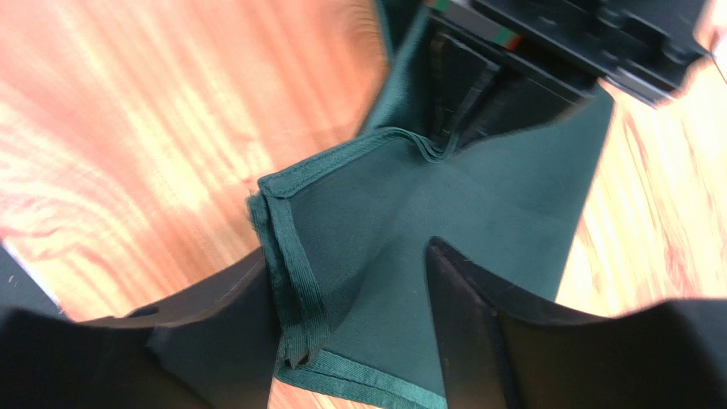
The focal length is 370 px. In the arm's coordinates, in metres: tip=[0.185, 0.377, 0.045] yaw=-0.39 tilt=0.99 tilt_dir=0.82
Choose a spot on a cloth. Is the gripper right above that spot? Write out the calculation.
Cloth: at (349, 212)
Going straight down, the gripper lands at: (333, 241)
Error right in the image ≈ 0.009 m
Error up in the image ≈ 0.013 m
Image right, in the arm's axes = (cos(yaw), sin(yaw)) = (cos(-0.39), sin(-0.39)) = (0.925, -0.380)
Image up, in the arm's axes = (-sin(yaw), cos(yaw)) = (0.380, 0.925)
Move = error right · image right + error up · image up = 0.009 · (0.925, -0.380) + 0.013 · (0.380, 0.925) = (0.013, 0.009) m
Target = tip + move = (0.185, 0.377) + (0.013, 0.009) = (0.198, 0.386) m
Distance to move = √(0.013² + 0.009²) = 0.016 m
Lined up (within 0.02 m)? 0.016 < 0.02, so yes
